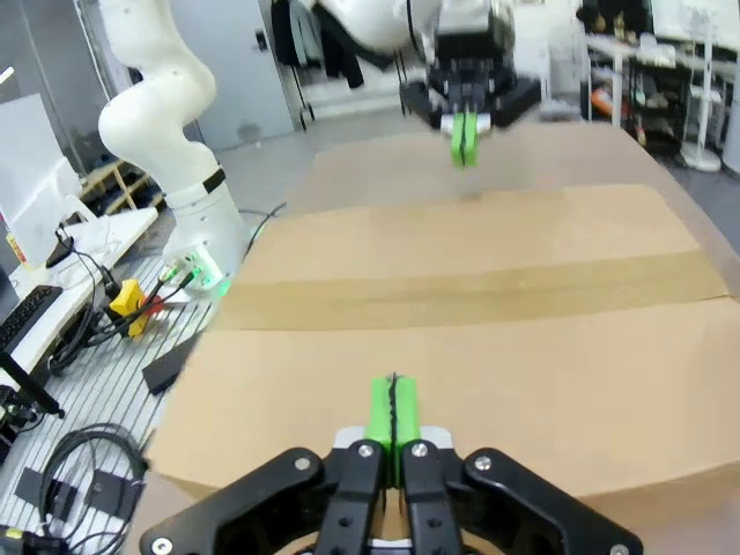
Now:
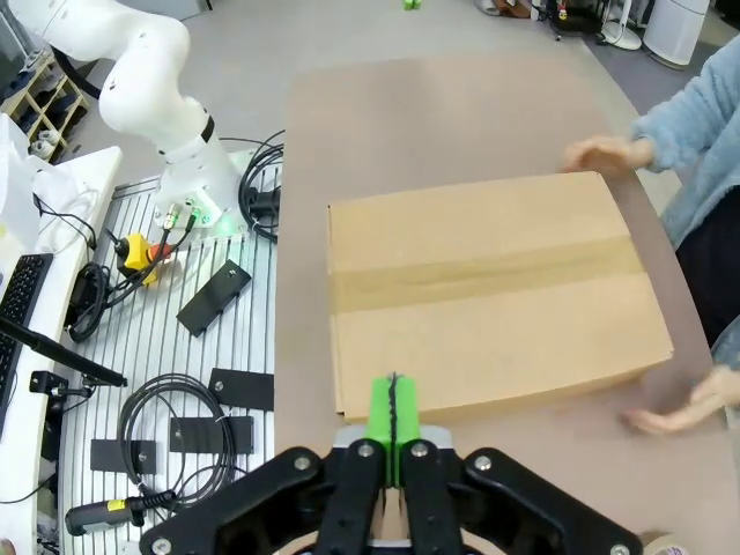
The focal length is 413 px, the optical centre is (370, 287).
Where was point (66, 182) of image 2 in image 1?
[100, 232]
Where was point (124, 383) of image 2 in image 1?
[59, 414]
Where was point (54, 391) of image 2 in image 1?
[10, 408]
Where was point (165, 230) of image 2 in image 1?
[160, 282]
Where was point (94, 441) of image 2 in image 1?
[26, 469]
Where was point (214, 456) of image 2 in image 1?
[120, 522]
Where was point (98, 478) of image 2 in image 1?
[16, 505]
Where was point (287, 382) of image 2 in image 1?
hidden
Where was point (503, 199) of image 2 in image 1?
[502, 210]
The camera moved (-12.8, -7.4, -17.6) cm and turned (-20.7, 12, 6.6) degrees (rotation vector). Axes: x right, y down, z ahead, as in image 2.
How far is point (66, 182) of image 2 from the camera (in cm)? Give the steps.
In image 1: (100, 232)
Lens distortion: too large to triangulate
Depth by eye ≈ 84.5 cm
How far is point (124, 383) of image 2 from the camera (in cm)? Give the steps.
In image 1: (59, 414)
Lens distortion: too large to triangulate
Depth by eye ≈ 58.3 cm
